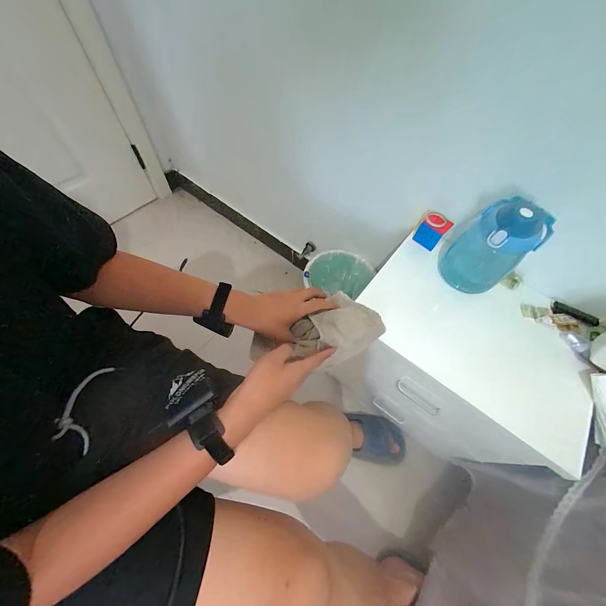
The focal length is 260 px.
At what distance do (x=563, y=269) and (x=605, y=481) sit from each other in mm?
401

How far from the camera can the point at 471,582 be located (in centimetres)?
48.9

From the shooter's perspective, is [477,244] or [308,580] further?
[477,244]

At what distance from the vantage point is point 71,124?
99.0 cm

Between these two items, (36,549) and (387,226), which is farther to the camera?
(387,226)

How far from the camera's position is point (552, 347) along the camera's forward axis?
528mm

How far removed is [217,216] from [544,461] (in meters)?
1.433

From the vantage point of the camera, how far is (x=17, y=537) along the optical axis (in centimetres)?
25.6

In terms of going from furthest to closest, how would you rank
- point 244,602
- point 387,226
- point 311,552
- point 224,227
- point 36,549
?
point 224,227, point 387,226, point 311,552, point 244,602, point 36,549

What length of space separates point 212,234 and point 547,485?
146.7 centimetres

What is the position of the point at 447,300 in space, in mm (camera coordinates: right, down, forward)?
(345, -6, 617)

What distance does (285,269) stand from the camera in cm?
116.2

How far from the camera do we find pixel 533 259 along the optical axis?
584mm

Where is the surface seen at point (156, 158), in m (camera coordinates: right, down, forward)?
(-0.720, -0.713, 1.270)

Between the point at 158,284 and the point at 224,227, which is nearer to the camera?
the point at 158,284

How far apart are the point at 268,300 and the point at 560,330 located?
0.605 m

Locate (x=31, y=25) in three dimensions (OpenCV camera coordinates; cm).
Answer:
(-85.2, -87.2, 80.9)

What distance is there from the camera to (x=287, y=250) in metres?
1.159

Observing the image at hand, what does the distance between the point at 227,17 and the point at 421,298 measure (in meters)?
0.767

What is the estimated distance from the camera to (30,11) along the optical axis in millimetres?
788

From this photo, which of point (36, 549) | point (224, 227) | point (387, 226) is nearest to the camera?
point (36, 549)

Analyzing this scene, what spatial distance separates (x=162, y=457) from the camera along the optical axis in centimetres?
31.7

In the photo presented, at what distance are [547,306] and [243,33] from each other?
87.3 cm
